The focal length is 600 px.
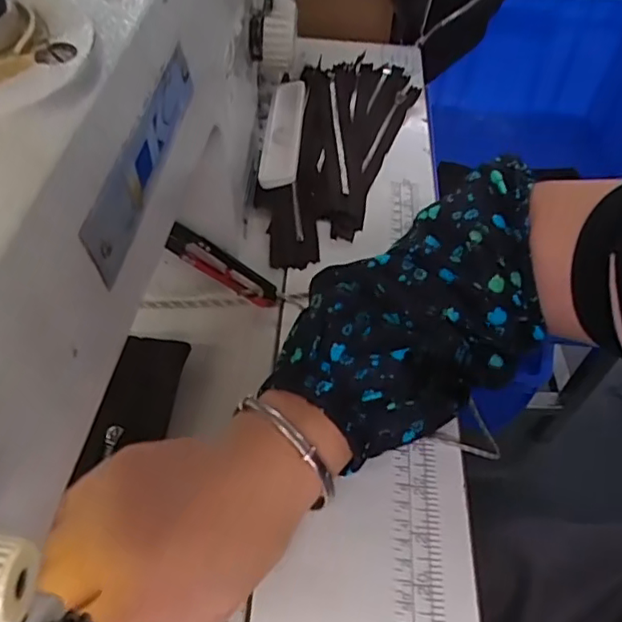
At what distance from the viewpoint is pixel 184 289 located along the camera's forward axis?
394 mm

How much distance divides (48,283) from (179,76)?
0.372ft

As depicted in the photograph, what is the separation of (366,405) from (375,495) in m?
0.068

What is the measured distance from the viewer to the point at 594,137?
1059 millimetres

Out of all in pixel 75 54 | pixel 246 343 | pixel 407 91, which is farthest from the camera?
pixel 407 91

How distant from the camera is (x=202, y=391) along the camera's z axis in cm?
36.4

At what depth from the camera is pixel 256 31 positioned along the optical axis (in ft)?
1.138

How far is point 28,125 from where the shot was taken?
0.506 ft

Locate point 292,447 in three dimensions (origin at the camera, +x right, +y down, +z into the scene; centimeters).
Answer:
(-0.9, 6.3, 27.5)

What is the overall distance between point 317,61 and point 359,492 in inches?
15.62

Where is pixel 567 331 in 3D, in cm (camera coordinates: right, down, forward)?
(15.0, 1.2, 35.1)

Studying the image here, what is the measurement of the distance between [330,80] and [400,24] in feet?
0.364

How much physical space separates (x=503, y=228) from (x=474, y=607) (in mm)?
203

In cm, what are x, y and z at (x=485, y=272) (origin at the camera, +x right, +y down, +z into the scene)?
(9.5, -2.1, 32.6)

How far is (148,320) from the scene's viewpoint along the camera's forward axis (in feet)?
1.271

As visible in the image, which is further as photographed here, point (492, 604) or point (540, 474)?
point (540, 474)

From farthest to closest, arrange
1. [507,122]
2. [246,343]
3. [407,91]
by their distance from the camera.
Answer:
[507,122] > [407,91] > [246,343]

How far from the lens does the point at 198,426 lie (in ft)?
1.150

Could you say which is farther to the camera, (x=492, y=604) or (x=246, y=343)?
(x=492, y=604)

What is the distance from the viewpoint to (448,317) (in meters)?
0.315

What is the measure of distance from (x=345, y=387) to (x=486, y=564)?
25.6 centimetres

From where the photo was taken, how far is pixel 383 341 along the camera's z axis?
29.1cm

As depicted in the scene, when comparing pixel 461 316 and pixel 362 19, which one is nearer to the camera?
pixel 461 316
